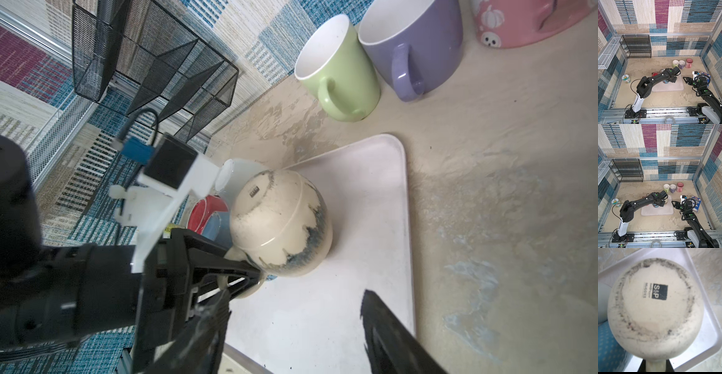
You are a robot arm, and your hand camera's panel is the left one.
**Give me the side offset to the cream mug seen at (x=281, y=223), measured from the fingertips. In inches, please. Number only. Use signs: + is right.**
-0.5

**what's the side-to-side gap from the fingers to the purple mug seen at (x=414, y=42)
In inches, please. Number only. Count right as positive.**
4.2

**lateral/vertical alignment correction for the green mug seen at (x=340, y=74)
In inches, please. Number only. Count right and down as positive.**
2.0, -3.4

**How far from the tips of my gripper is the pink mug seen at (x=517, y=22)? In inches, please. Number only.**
10.6

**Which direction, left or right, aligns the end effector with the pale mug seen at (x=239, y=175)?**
left

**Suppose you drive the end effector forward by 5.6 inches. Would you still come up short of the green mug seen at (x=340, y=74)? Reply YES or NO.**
YES

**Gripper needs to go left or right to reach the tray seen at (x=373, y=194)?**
right

